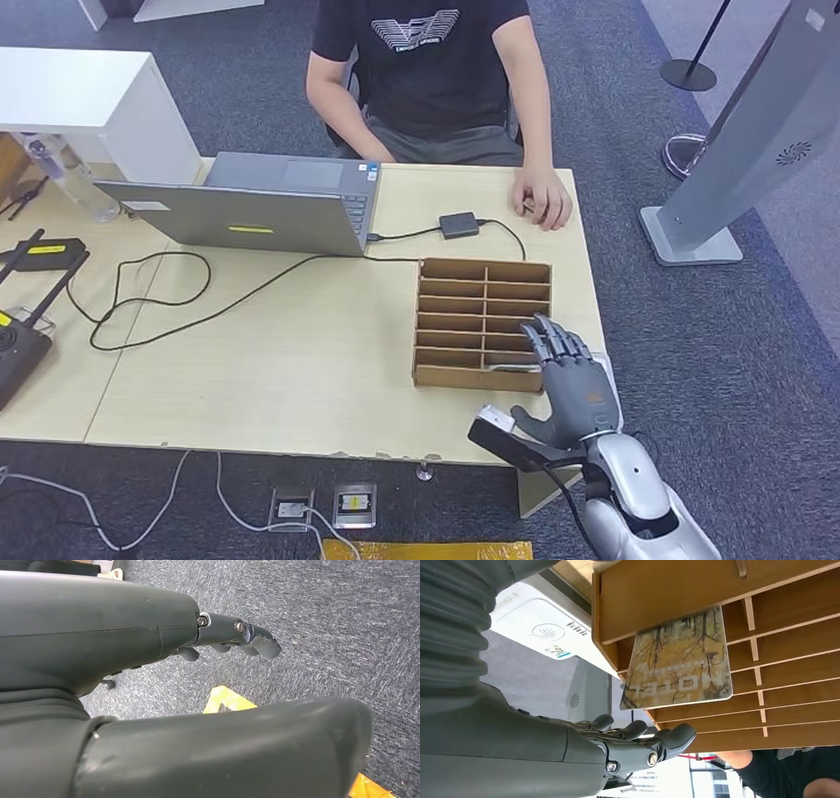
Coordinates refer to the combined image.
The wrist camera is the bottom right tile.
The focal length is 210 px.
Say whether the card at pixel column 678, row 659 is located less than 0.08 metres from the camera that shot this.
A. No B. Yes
A
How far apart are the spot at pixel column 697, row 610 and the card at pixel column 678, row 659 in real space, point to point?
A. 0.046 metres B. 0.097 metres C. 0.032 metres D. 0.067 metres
C
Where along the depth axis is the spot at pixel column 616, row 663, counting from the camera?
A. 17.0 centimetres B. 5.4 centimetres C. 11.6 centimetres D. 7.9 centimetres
A
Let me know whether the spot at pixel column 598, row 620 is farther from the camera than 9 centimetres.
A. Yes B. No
A
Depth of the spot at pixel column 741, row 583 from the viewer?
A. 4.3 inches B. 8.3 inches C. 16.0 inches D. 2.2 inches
A
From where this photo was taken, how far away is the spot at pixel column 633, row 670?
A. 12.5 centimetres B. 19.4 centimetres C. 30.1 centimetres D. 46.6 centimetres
A
